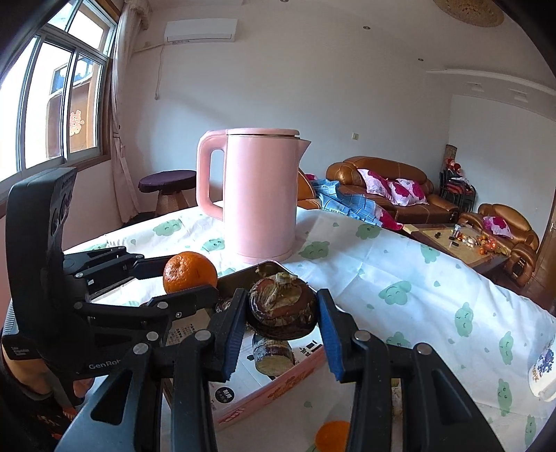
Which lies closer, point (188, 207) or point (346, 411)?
point (346, 411)

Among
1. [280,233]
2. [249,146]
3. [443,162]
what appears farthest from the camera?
[443,162]

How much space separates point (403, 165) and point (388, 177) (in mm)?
523

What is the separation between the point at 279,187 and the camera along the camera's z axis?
1.066 feet

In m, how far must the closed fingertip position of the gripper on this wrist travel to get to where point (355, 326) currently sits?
0.054

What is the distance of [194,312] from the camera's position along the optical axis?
5.31 inches

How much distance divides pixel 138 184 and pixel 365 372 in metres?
2.682

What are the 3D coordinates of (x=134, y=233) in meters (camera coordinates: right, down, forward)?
(-0.311, -0.014, 0.375)

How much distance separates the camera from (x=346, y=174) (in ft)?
7.810

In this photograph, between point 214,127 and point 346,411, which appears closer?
point 346,411

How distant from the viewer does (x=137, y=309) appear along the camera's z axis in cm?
10.3

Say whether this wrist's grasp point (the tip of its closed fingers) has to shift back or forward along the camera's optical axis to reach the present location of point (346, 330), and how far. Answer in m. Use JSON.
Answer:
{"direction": "back", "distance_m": 0.047}

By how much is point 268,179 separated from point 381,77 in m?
3.337

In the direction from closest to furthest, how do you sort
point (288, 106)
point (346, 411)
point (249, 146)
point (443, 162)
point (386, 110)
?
1. point (346, 411)
2. point (249, 146)
3. point (288, 106)
4. point (386, 110)
5. point (443, 162)

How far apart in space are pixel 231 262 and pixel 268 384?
0.254 metres

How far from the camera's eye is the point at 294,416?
14.9 centimetres

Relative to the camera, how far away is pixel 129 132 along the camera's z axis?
5.653ft

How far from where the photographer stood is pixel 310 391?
175 millimetres

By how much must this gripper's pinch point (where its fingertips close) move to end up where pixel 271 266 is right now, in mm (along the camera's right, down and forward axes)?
(-15, 1, 175)

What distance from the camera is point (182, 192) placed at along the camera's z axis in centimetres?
196.0

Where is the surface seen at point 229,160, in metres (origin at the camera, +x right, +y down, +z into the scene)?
(-0.084, -0.129, 0.324)

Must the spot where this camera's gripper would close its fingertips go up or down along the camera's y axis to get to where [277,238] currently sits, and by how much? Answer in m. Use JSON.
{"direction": "up", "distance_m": 0.039}

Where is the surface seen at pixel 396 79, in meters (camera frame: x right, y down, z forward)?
(1.812, -2.505, 2.258)

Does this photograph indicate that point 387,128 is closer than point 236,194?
No

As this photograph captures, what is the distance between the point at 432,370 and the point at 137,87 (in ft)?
9.186

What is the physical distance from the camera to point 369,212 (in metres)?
1.437

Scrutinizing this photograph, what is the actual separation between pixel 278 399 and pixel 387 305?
0.220 meters
